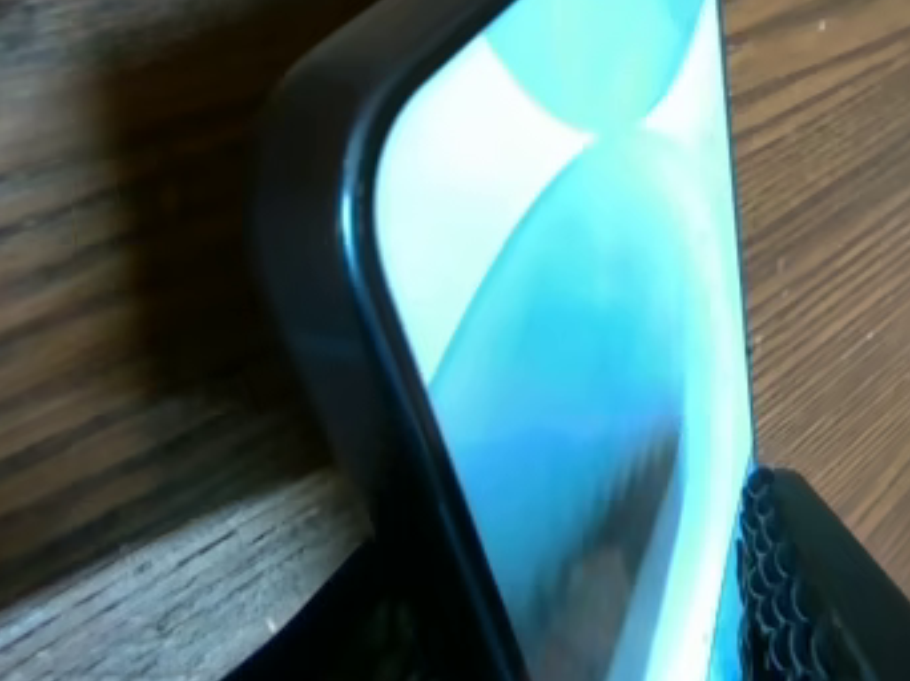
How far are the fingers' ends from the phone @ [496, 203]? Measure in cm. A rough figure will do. 4
